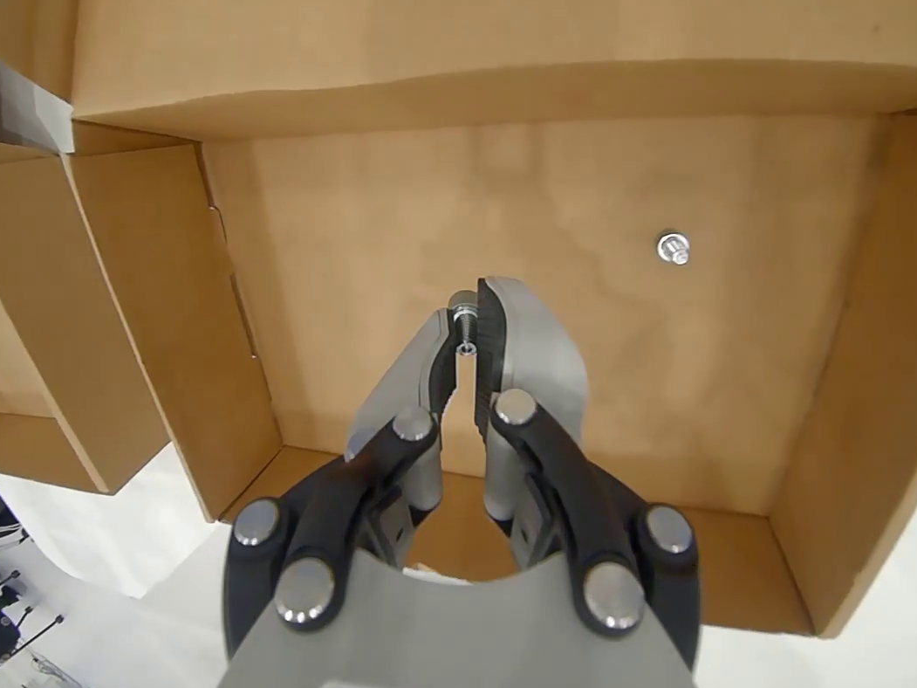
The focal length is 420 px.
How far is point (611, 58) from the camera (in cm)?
10.7
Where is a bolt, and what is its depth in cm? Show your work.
Location: (465, 303)
Endpoints: (463, 290), (463, 354)
Span in pixels = 354 - 290 = 64 px
Real span: about 2.0 cm
Depth = focal length * real span / span in pixels = 420 * 2.0 / 64 = 13.1 cm
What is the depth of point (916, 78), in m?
0.10
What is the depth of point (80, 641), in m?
2.42
